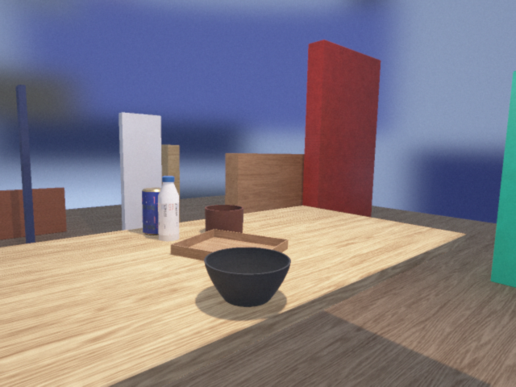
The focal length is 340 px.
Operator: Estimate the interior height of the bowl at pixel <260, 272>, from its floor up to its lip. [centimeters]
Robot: 5.9 cm
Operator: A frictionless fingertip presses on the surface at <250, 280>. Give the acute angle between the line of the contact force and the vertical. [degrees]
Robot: 74 degrees
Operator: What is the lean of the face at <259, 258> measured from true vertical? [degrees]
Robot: 21 degrees
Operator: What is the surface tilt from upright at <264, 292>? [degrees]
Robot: 29 degrees
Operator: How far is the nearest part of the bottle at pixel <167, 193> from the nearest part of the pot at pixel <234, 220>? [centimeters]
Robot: 7.5 cm
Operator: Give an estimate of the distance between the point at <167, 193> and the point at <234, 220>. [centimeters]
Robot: 18.7 cm
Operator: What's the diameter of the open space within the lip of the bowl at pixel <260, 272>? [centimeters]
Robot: 13.0 cm
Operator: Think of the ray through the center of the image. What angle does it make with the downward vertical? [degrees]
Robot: 83 degrees
